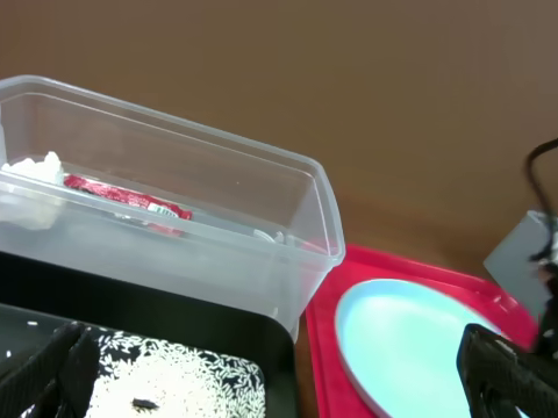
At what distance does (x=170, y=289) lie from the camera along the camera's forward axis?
0.275 m

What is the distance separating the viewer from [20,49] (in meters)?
0.520

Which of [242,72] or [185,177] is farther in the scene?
[242,72]

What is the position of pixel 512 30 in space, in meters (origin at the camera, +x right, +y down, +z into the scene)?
(0.337, -0.258, 0.541)

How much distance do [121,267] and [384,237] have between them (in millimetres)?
387

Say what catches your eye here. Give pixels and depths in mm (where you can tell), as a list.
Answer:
- red wrapper (128,197)
- white tissue (28,185): 229 mm
- clear tub (138,116)

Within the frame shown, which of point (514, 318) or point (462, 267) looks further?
point (462, 267)

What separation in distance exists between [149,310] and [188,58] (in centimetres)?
39.5

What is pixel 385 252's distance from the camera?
1.688ft

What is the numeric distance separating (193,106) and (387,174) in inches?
13.33

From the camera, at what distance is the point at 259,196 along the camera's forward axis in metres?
0.431

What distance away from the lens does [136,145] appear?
40.0cm

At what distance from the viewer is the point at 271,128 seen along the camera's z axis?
596mm

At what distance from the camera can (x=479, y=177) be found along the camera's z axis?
65.9cm

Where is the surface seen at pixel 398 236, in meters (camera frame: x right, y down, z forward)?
(0.179, 0.041, 0.568)

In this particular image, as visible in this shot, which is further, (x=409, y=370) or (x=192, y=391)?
(x=409, y=370)

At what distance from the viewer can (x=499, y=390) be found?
78 millimetres

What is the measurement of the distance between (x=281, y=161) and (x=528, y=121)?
46.1 centimetres
